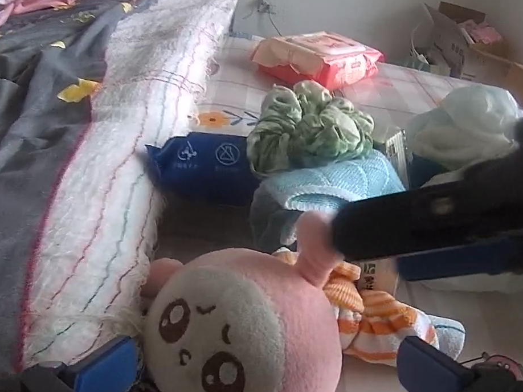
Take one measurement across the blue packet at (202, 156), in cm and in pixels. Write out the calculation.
True size ≈ 4.4 cm
Endpoints: (199, 199), (205, 132)
Size in pixels = √((205 - 199)² + (199 - 132)²) = 67 px
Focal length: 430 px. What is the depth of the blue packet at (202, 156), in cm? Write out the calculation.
Depth = focal length · true size / size in pixels = 430 · 4.4 / 67 = 28.2 cm
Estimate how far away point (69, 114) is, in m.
0.32
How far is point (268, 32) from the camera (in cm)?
190.2
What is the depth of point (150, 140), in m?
0.29
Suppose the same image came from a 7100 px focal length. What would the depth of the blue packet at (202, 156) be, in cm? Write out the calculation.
Depth = focal length · true size / size in pixels = 7100 · 4.4 / 67 = 466.3 cm
